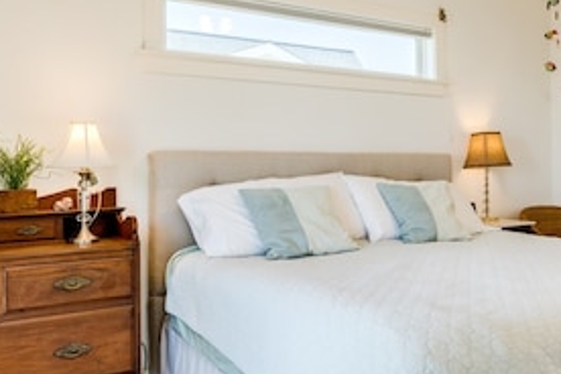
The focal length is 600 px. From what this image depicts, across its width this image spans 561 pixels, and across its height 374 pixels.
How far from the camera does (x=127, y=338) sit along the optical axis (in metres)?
2.69

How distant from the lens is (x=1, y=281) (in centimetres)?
250

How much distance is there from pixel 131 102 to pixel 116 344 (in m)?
1.19

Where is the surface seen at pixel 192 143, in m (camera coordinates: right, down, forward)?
(-0.43, -0.23, 3.30)

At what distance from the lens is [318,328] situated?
1624 millimetres

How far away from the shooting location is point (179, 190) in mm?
3171

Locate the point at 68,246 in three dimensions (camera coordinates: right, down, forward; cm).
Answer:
(-81, 24, 266)

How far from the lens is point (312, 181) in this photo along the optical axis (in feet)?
10.5

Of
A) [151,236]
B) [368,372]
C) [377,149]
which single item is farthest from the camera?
[377,149]

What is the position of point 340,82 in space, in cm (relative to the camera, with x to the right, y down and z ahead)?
(39, -64, 365)

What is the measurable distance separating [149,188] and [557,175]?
10.0 feet

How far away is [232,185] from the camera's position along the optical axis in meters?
3.04

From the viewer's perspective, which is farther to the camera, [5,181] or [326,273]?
[5,181]

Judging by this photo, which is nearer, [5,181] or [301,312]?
[301,312]

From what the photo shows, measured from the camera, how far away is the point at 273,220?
8.91 feet

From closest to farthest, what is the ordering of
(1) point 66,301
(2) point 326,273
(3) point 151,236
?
(2) point 326,273 → (1) point 66,301 → (3) point 151,236

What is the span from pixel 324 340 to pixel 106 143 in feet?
6.32

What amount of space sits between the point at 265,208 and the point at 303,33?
53.5 inches

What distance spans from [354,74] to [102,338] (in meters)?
2.02

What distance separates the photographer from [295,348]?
1697mm

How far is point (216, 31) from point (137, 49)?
0.46 m

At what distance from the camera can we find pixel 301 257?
102 inches

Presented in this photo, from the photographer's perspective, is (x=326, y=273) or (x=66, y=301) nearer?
(x=326, y=273)
